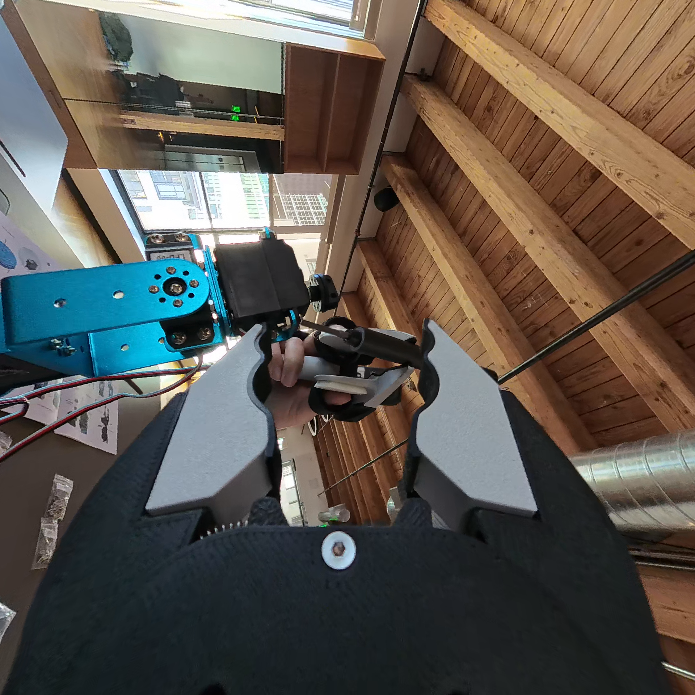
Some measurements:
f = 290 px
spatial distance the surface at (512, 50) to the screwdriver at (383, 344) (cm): 270.9
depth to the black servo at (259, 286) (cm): 14.6
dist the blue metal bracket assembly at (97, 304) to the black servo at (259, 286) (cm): 6.3
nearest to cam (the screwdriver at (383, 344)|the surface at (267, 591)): surface at (267, 591)
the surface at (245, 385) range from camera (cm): 9.2
